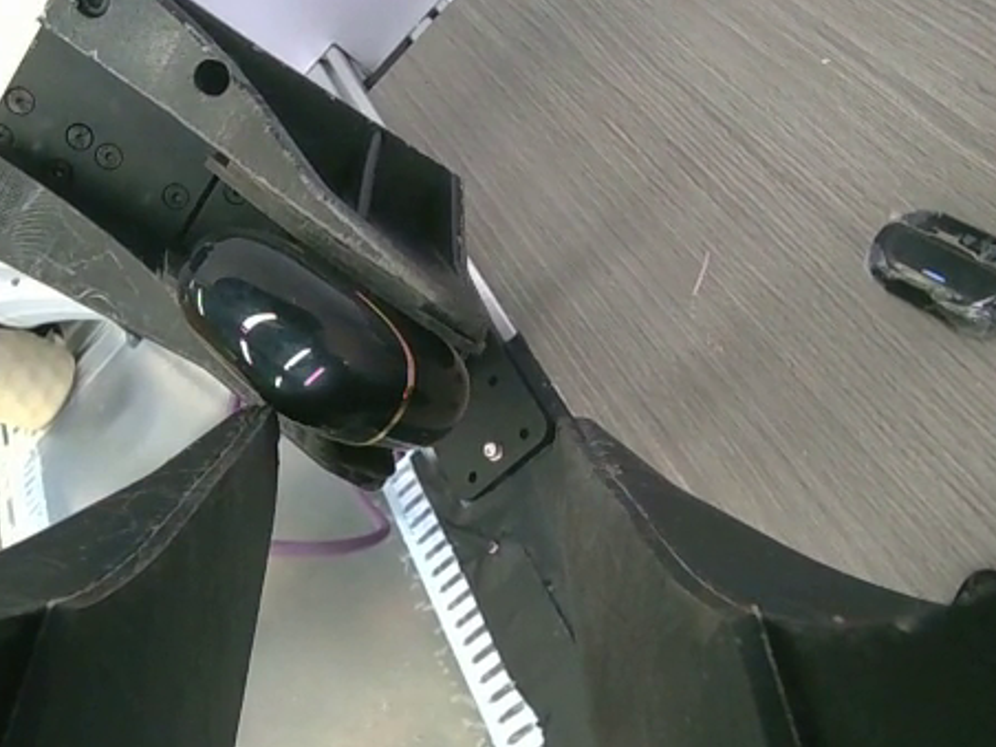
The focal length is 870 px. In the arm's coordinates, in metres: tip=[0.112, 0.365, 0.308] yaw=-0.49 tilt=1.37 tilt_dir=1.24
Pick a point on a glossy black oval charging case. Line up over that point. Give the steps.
Glossy black oval charging case: at (957, 272)
Going straight down, the gripper lands at: (412, 435)
Gap right in the picture ≈ 0.070 m
Gap up in the picture ≈ 0.124 m
Picture right, in the arm's axes = (cos(yaw), sin(yaw)) = (cos(-0.49), sin(-0.49)) = (0.882, -0.471)
Picture up, in the arm's axes = (-sin(yaw), cos(yaw)) = (0.471, 0.882)
Move = gap right × picture right + gap up × picture up = 0.070 × (0.882, -0.471) + 0.124 × (0.471, 0.882) = (0.120, 0.076) m
Target = tip + move = (0.112, 0.365) + (0.120, 0.076) = (0.232, 0.441) m
Length of the move = √(0.120² + 0.076²) = 0.142 m
Already lined up (within 0.02 m)? 0.142 ≥ 0.02, so no
